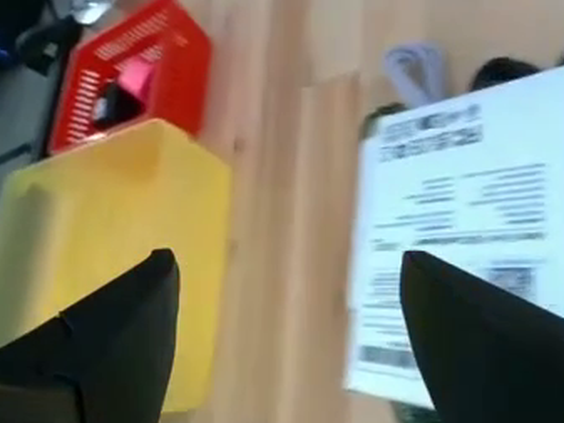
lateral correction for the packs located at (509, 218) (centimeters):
7.6 right
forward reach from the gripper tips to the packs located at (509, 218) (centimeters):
6.6
